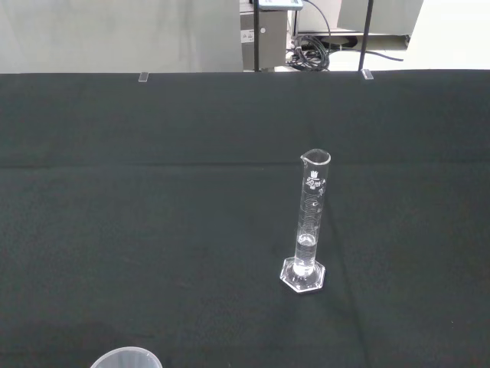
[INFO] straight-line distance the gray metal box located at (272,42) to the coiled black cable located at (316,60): 0.505 m
